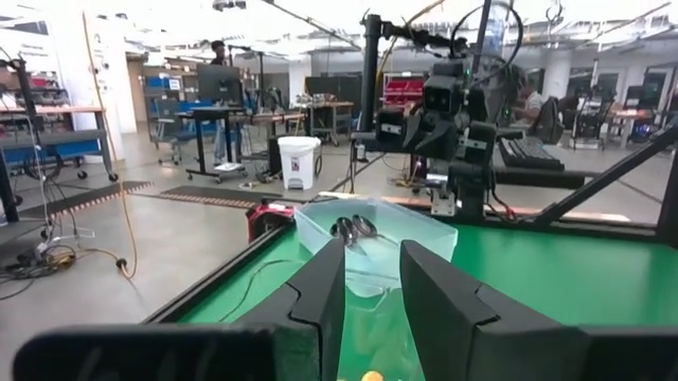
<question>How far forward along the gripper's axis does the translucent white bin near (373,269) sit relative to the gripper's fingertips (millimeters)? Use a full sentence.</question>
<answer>The approach-axis offset between the TCP and the translucent white bin near (373,269) is 316 mm.</answer>
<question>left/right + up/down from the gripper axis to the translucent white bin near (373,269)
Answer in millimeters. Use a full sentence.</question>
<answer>In the tool frame, pointing the fingers straight at the translucent white bin near (373,269) calls for a shift of 32 mm to the right and 206 mm down.</answer>
